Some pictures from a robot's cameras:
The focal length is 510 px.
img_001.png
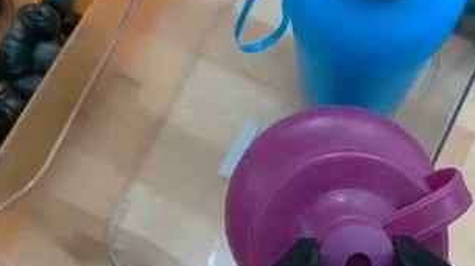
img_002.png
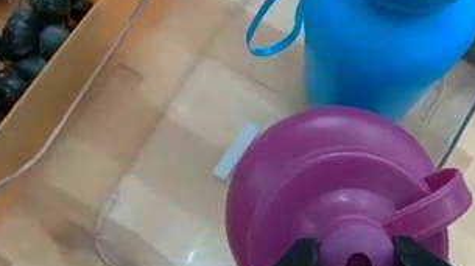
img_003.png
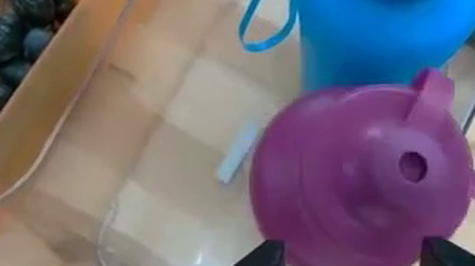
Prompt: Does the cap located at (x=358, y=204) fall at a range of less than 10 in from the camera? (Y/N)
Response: Y

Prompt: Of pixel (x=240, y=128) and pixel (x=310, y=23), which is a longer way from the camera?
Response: Pixel (x=240, y=128)

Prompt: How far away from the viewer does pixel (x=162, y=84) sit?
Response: 13.1 in

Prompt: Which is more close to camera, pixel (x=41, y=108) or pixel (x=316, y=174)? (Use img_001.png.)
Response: Pixel (x=316, y=174)

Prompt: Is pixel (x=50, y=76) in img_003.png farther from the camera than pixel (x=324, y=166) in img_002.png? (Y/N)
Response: Y

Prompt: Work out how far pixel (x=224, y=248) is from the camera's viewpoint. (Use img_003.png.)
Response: 12.1 in

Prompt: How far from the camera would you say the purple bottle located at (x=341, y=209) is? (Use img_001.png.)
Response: 4.7 in

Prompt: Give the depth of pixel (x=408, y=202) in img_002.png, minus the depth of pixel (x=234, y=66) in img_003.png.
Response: -8.2 in

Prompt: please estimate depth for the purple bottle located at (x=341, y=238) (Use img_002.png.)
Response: 4.0 in

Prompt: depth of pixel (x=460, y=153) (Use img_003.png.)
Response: 5.7 in

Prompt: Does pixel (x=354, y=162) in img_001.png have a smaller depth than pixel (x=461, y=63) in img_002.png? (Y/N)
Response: Y

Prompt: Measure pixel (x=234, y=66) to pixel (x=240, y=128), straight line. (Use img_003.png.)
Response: 1.6 in

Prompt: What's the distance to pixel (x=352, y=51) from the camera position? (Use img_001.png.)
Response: 7.7 in

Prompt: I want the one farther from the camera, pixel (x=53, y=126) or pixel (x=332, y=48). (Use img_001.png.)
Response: Pixel (x=53, y=126)

